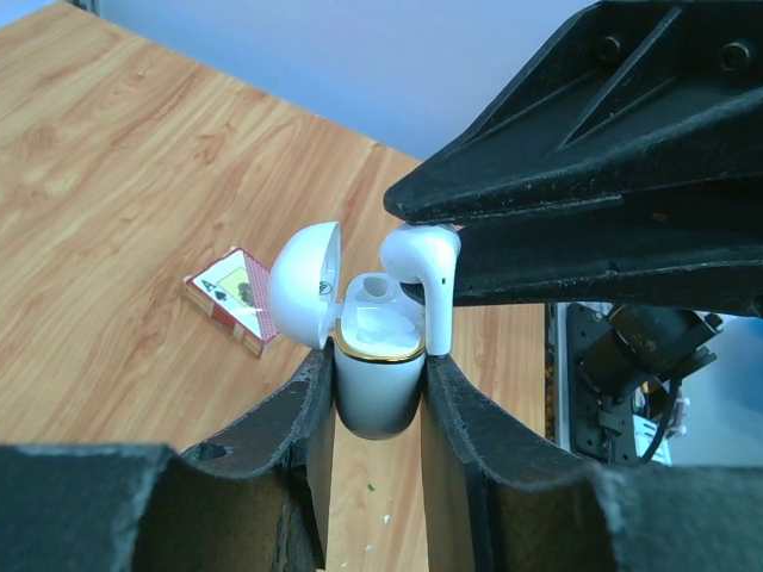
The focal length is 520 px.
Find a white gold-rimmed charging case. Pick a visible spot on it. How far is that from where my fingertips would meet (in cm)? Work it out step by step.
Where the fingertips would meet: pixel (381, 351), depth ≈ 14.9 cm
White gold-rimmed charging case: pixel (371, 324), depth ≈ 11.9 cm
Ahead = object depth - fingertip depth = 11.9 - 14.9 = -3.0 cm
Right of the fingertips ≈ -0.2 cm
Down from the fingertips ≈ -1.0 cm
Total distance = √(ahead² + right² + down²) = √((-3.0)² + (-0.2)² + (-1.0)²) = 3.2 cm
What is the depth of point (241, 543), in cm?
5.2
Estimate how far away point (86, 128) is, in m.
0.537
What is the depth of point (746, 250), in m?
0.105
